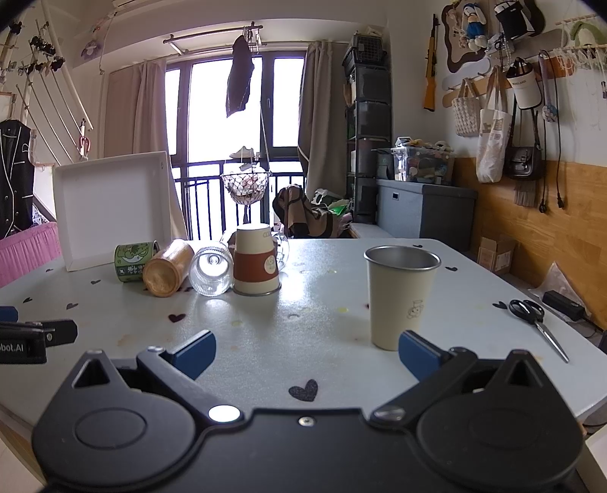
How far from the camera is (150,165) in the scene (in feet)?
2.20

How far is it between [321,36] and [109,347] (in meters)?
2.83

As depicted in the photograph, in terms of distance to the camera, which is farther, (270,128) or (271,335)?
(270,128)

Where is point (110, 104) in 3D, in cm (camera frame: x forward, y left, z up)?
(213.3, 216.9, 173.0)

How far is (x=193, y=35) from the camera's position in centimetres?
168.1

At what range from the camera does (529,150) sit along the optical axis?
0.83m

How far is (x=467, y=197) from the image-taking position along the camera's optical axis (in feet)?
4.42

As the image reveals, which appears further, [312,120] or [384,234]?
[312,120]

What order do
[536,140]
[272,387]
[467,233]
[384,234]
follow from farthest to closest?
1. [384,234]
2. [467,233]
3. [536,140]
4. [272,387]

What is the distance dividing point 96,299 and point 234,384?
0.35 m

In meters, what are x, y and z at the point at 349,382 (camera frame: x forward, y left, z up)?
(0.255, -0.039, -0.116)

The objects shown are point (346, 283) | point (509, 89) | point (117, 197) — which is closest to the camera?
point (346, 283)

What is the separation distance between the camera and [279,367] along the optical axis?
0.912 ft

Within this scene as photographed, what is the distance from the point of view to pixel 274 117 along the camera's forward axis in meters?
2.52

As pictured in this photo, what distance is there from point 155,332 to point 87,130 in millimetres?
2526

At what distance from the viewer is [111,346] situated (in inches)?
11.10

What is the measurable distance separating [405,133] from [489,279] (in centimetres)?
179.6

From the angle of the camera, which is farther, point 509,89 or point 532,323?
point 509,89

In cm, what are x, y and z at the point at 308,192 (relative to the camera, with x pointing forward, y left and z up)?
(255.8, 1.3, 65.6)

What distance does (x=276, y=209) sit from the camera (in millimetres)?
1799

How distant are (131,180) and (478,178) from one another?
153.3 cm

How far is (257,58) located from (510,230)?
2.71 meters

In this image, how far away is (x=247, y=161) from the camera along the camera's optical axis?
2.57 meters
